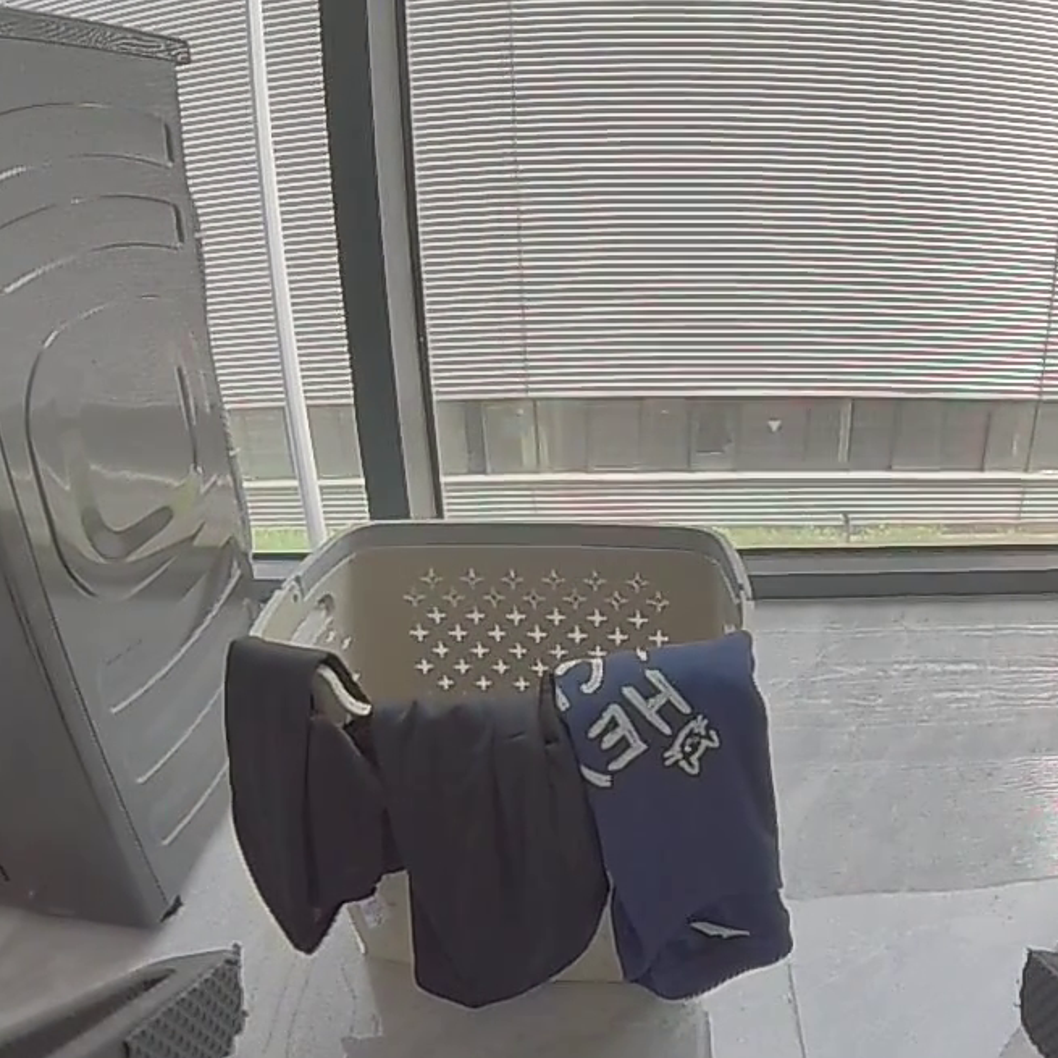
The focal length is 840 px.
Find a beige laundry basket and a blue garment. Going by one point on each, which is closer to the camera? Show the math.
Beige laundry basket: at (419, 604), depth: about 81.9 cm
Blue garment: at (666, 734), depth: about 52.9 cm
Depths: 52.9 < 81.9
Answer: blue garment
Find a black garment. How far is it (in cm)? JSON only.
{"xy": [495, 837], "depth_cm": 55.8}
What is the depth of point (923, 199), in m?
1.17
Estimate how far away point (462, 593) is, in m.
0.81
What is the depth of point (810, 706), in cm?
109.5
